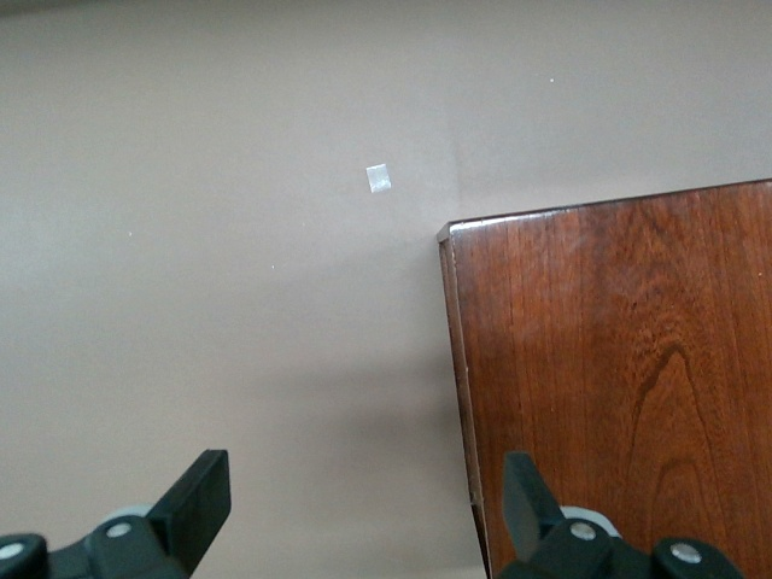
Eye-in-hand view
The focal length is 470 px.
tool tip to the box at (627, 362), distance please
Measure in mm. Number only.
267
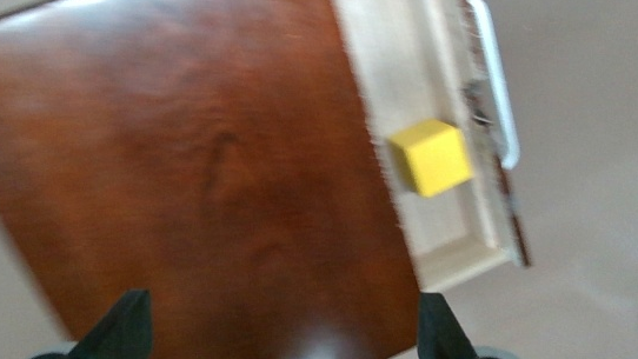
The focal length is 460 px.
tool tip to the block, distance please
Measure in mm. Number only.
265
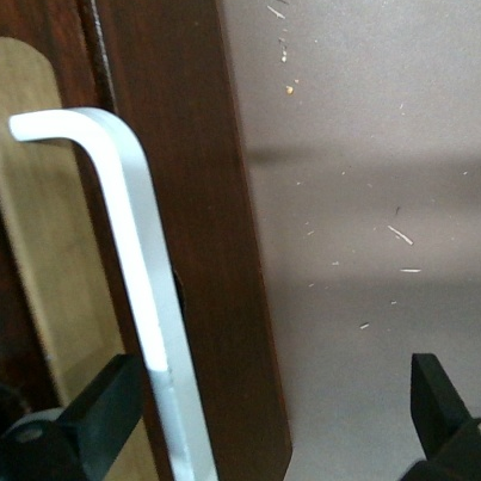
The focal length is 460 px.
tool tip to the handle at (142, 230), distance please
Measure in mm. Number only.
73
